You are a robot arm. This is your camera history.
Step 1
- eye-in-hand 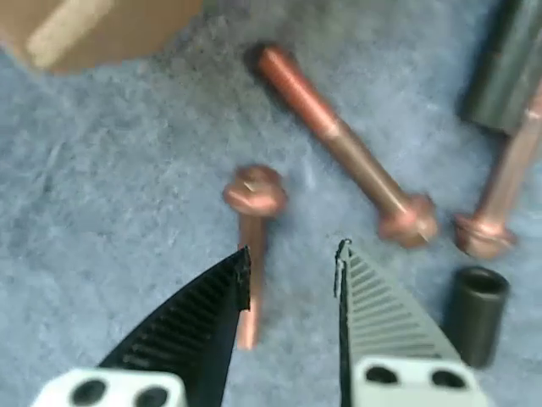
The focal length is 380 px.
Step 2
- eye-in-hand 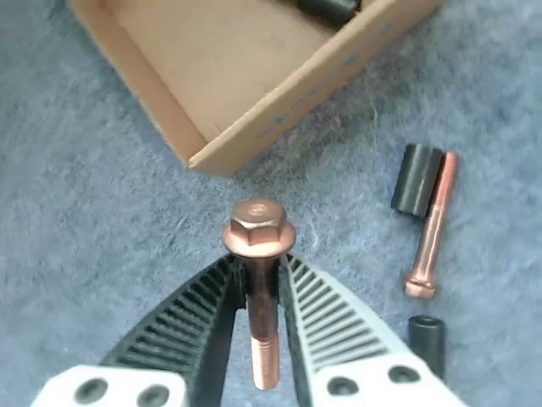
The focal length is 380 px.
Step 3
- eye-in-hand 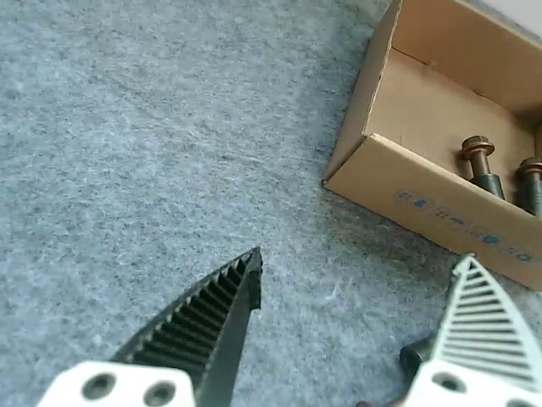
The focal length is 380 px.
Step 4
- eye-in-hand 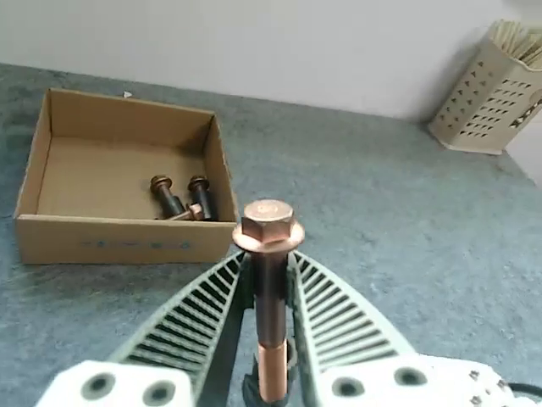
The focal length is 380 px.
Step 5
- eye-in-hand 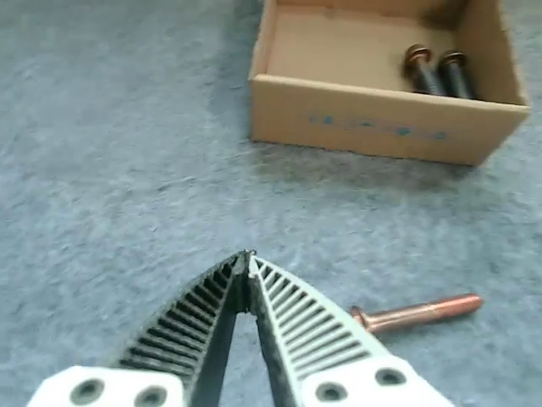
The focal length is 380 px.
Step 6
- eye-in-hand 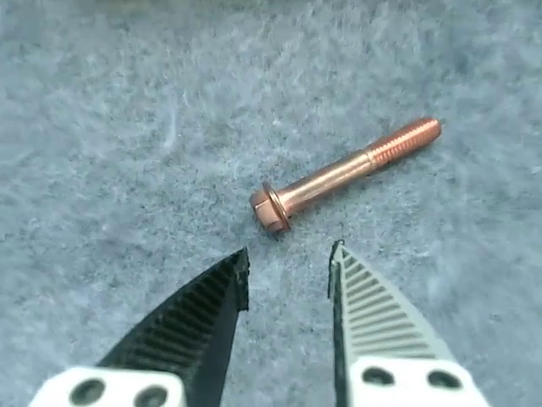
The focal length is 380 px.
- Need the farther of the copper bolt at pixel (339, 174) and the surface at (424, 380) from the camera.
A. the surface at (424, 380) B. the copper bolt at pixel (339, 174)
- B
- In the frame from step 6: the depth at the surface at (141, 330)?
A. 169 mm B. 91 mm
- B
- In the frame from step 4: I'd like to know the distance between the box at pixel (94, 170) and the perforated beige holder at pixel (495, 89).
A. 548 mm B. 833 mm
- A
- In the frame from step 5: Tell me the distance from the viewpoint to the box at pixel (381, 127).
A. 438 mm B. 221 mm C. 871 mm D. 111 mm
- B
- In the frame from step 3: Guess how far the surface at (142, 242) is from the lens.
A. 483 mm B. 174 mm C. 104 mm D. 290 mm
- B
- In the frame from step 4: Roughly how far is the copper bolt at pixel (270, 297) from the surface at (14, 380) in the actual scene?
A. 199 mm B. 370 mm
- A
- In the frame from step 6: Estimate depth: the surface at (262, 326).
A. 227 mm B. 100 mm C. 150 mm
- C
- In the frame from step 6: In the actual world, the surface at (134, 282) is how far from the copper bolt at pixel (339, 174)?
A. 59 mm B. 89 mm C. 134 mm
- B
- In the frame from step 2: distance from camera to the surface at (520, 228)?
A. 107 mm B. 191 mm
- B
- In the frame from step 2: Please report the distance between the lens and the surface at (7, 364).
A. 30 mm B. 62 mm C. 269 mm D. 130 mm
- C
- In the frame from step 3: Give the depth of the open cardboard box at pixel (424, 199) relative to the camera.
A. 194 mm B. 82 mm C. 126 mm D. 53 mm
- A
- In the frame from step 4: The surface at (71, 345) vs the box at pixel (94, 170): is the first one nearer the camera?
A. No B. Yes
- B
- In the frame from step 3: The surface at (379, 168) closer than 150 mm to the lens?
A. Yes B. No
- B
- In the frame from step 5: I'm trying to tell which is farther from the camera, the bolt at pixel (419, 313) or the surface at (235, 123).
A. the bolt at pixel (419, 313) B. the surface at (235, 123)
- B
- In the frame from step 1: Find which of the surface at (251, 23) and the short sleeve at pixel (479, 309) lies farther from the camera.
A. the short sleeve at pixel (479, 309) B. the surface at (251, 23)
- A
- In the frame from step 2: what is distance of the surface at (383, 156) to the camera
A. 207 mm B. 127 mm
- A
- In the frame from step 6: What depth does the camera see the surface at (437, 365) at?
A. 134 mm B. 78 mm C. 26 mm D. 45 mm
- B
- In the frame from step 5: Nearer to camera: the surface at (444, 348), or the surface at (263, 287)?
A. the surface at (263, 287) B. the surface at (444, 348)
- A
